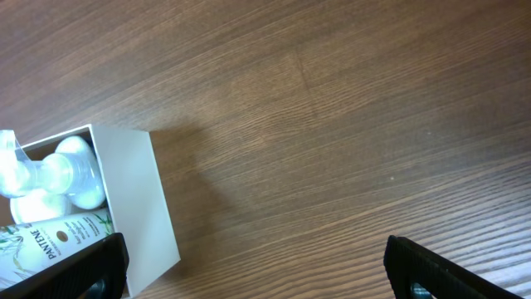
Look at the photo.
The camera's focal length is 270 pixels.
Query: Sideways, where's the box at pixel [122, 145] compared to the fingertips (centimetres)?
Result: 16.7 centimetres left
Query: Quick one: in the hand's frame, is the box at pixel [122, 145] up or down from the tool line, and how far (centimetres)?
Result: 5.7 centimetres down
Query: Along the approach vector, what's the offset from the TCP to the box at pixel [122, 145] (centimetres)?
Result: 21.6 centimetres
